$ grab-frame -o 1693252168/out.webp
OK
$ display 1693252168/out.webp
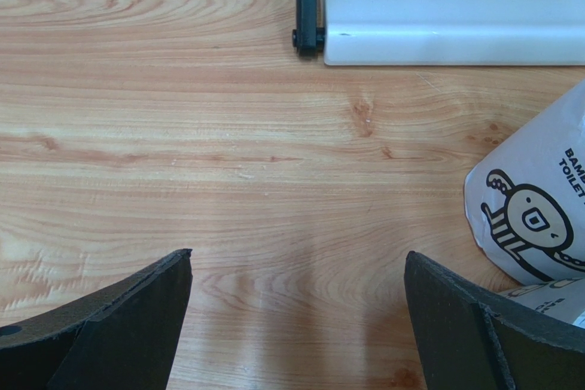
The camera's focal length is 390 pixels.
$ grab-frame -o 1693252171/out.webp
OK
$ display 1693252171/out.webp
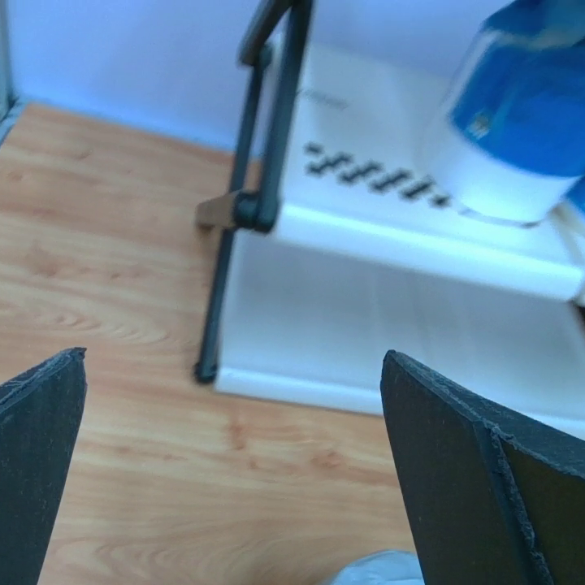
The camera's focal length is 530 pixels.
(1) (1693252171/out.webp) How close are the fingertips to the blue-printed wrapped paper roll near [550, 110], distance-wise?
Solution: 0.297 m.
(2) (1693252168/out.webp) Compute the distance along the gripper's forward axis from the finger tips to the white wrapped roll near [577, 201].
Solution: That'd be 0.028 m.
